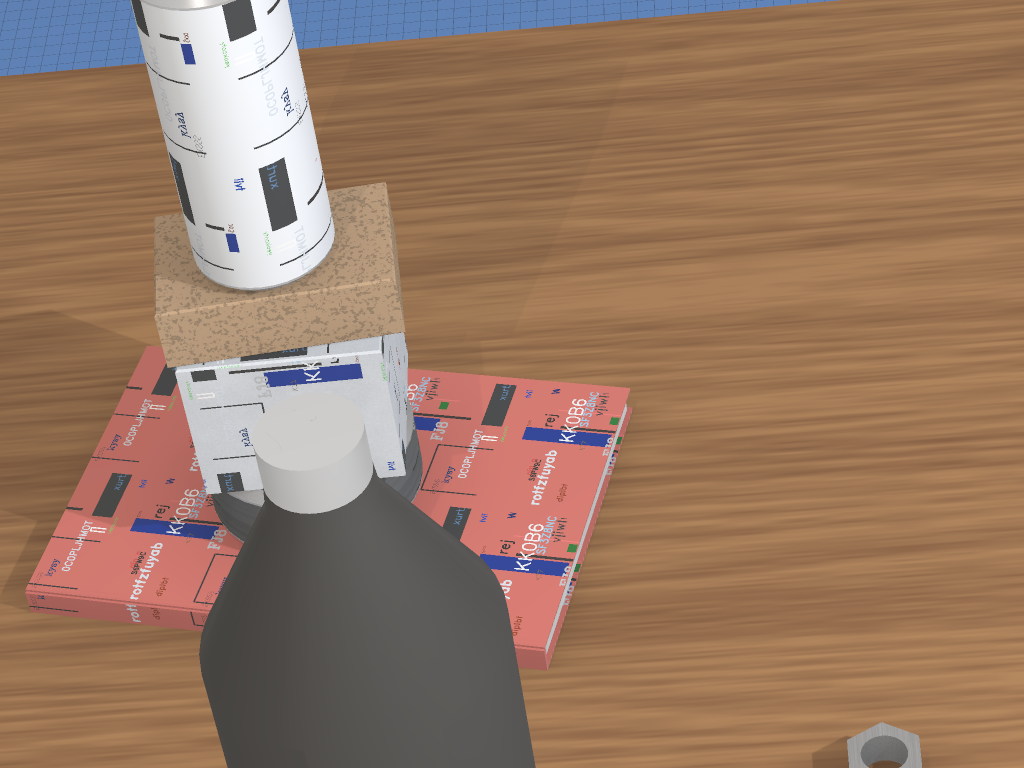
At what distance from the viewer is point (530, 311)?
130.9 centimetres

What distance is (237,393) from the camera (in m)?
1.144

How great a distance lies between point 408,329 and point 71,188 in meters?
0.200

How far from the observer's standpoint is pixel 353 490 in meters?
0.808

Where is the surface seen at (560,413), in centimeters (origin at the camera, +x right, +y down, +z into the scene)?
(2.0, 1.2, 124.2)

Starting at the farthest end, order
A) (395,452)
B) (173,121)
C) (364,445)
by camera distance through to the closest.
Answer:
(395,452), (173,121), (364,445)

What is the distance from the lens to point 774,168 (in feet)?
4.464

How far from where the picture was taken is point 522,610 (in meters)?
1.163

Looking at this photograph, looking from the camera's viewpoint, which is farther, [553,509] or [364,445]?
[553,509]

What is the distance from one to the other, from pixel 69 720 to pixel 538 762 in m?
0.184

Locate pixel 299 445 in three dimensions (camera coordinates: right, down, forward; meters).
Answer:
(-0.056, 0.016, 0.804)

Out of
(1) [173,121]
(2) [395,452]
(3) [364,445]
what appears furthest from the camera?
(2) [395,452]

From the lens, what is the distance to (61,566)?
1211mm

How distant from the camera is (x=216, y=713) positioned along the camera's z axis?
85.3cm

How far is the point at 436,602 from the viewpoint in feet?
2.726

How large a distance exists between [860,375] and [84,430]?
12.80 inches

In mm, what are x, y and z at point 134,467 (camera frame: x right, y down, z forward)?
(-154, 34, 1248)

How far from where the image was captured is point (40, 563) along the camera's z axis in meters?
1.214

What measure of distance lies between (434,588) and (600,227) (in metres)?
0.532

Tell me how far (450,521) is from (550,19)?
5.230 ft

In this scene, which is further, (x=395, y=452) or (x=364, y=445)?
(x=395, y=452)

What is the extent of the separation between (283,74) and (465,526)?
220 millimetres
